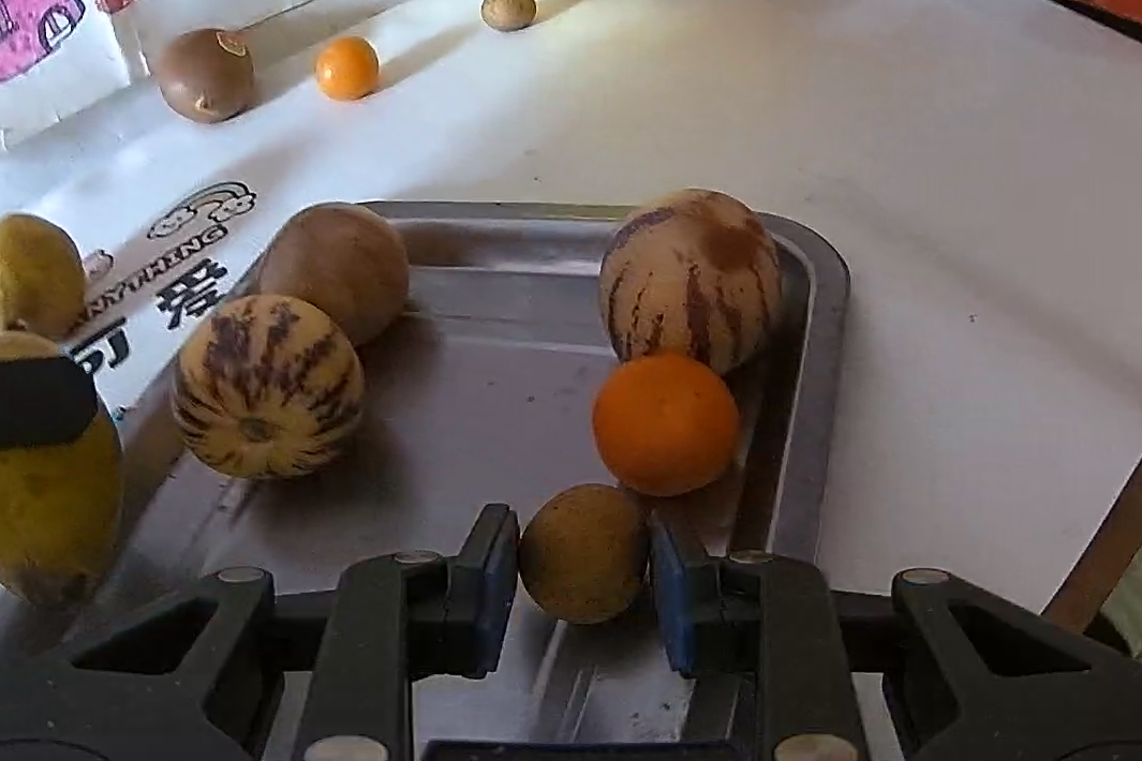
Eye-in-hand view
Which one is closer to the lens, the brown round fruit at column 582, row 549 or the orange fruit at column 666, row 423, in this image? The brown round fruit
Measured side to side, is the orange fruit at column 666, row 423 larger than 7 cm? Write 1 for yes and 0 for no. 0
Kindly provide the distance between the metal tray at column 487, row 374 and the orange fruit at column 666, row 423. 7.4 cm
